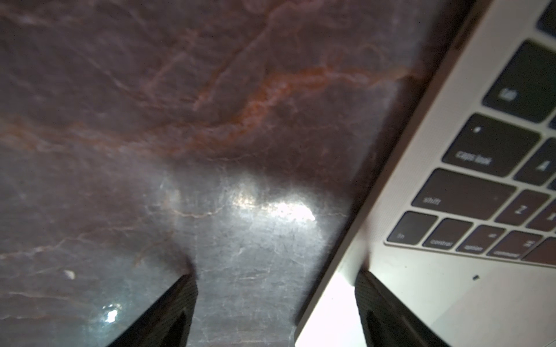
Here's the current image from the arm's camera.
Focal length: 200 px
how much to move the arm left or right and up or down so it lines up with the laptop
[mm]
Right: 79 mm and up: 25 mm.
